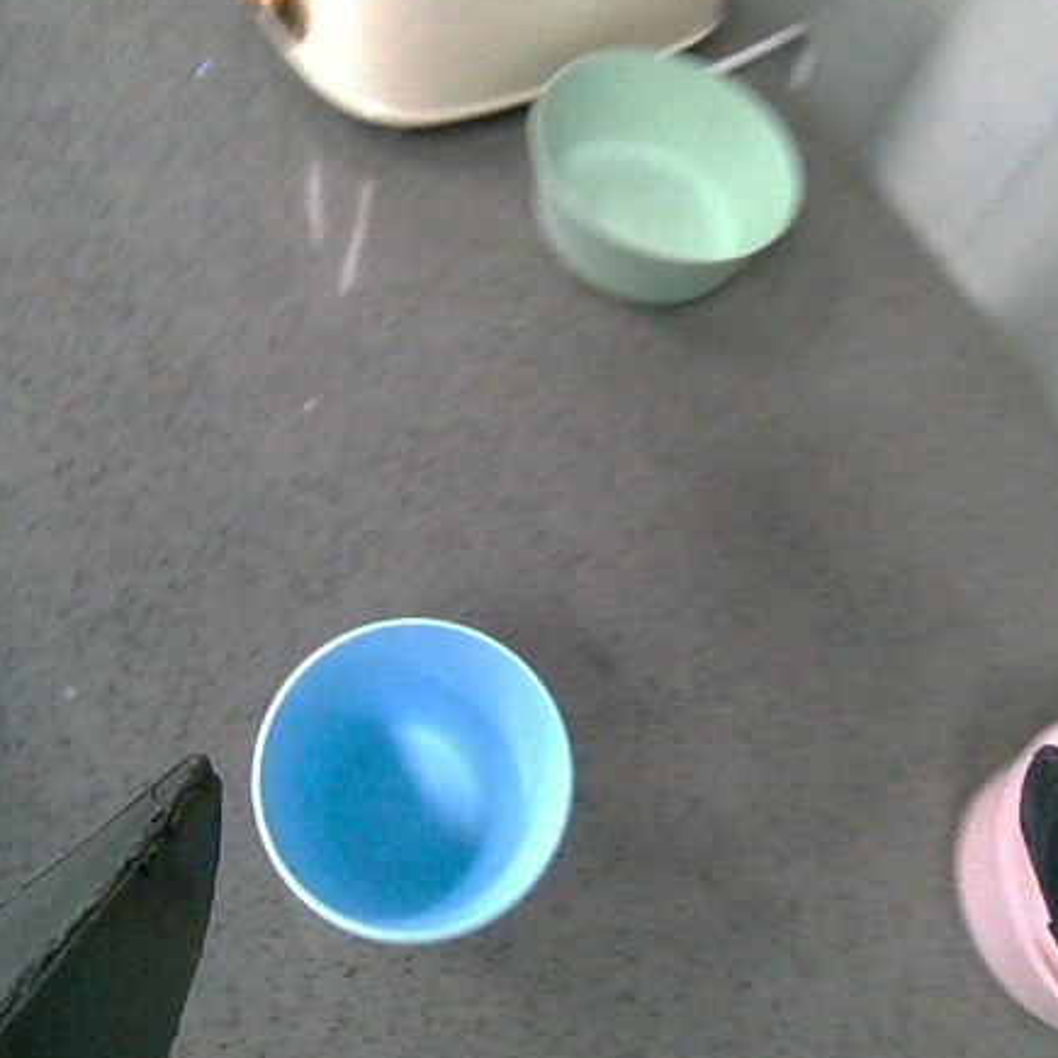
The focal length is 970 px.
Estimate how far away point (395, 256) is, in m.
0.421
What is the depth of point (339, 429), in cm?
37.9
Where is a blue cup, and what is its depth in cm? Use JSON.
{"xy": [409, 769], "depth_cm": 32.3}
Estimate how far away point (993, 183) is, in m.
0.463
